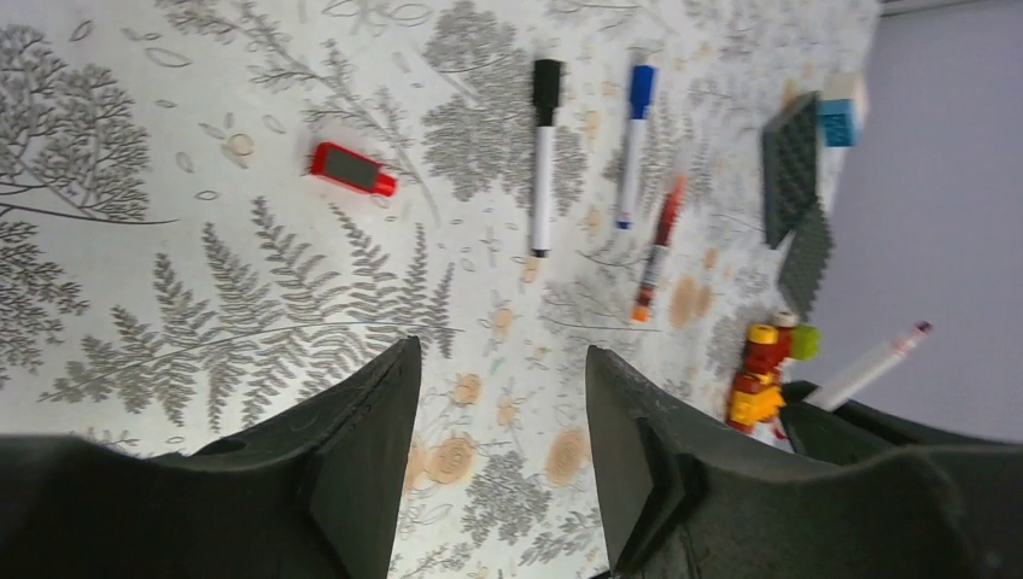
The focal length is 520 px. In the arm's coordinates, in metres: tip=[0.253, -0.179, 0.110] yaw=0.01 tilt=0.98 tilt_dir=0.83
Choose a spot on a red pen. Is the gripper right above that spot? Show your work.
Red pen: at (655, 264)
Where the gripper would land: (337, 302)
Error right in the image ~ 0.250 m
Error up in the image ~ -0.012 m, ignoring height (the point only appears above the landing spot because of the viewpoint)
Image right, in the arm's axes = (cos(yaw), sin(yaw)) = (cos(0.01), sin(0.01)) = (1.000, 0.010)
Image up, in the arm's axes = (-sin(yaw), cos(yaw)) = (-0.010, 1.000)
Move = error right * image right + error up * image up = 0.250 * (1.000, 0.010) + (-0.012) * (-0.010, 1.000) = (0.250, -0.009) m
Target = tip + move = (0.253, -0.179) + (0.250, -0.009) = (0.503, -0.188) m
Distance to move = sqrt(0.250**2 + (-0.009)**2) = 0.250 m
Lined up (within 0.02 m)? 0.250 >= 0.02, so no
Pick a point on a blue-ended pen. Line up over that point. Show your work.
Blue-ended pen: at (641, 93)
Where the gripper would land: (337, 302)
Error right in the image ~ 0.208 m
Error up in the image ~ 0.104 m
Image right, in the arm's axes = (cos(yaw), sin(yaw)) = (cos(0.01), sin(0.01)) = (1.000, 0.010)
Image up, in the arm's axes = (-sin(yaw), cos(yaw)) = (-0.010, 1.000)
Move = error right * image right + error up * image up = 0.208 * (1.000, 0.010) + 0.104 * (-0.010, 1.000) = (0.207, 0.106) m
Target = tip + move = (0.253, -0.179) + (0.207, 0.106) = (0.460, -0.073) m
Distance to move = sqrt(0.207**2 + 0.106**2) = 0.233 m
Lined up before moving (within 0.02 m)? 0.233 >= 0.02, so no
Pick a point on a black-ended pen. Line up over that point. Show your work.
Black-ended pen: at (544, 66)
Where the gripper would land: (337, 302)
Error right in the image ~ 0.116 m
Error up in the image ~ 0.107 m
Image right, in the arm's axes = (cos(yaw), sin(yaw)) = (cos(0.01), sin(0.01)) = (1.000, 0.010)
Image up, in the arm's axes = (-sin(yaw), cos(yaw)) = (-0.010, 1.000)
Move = error right * image right + error up * image up = 0.116 * (1.000, 0.010) + 0.107 * (-0.010, 1.000) = (0.115, 0.108) m
Target = tip + move = (0.253, -0.179) + (0.115, 0.108) = (0.368, -0.071) m
Distance to move = sqrt(0.115**2 + 0.108**2) = 0.158 m
Lined up before moving (within 0.02 m)? 0.158 >= 0.02, so no
